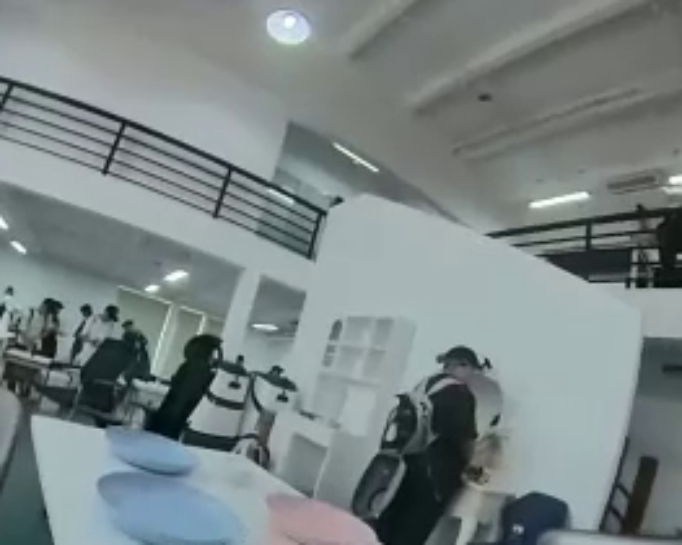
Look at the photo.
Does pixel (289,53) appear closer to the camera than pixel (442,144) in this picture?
yes
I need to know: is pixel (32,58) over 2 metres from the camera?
yes
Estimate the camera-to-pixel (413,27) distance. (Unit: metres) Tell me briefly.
Somewhere near 5.65 metres.
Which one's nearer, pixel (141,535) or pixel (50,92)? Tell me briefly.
The closer one is pixel (141,535).
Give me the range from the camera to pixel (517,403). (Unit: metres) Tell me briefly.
Approximately 2.70 metres.
